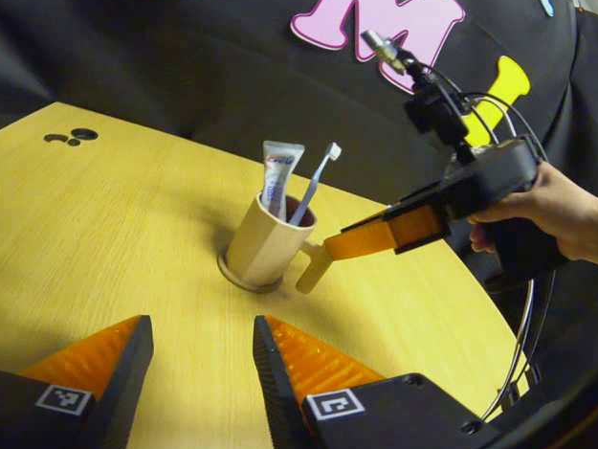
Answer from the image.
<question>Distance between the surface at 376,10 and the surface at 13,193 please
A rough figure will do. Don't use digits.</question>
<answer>Seven hundred twenty-six millimetres.</answer>
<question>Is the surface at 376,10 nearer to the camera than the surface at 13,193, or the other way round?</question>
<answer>The surface at 13,193.</answer>
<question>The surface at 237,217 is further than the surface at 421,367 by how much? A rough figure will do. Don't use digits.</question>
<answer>Ninety-nine millimetres.</answer>
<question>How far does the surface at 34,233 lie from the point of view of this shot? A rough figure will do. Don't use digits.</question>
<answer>Two hundred forty millimetres.</answer>
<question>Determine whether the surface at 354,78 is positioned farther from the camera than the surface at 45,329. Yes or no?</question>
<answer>Yes.</answer>
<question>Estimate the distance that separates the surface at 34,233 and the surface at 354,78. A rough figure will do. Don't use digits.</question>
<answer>Six hundred forty-eight millimetres.</answer>
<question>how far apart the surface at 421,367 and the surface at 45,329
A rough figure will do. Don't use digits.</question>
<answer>Four hundred fifty-eight millimetres.</answer>
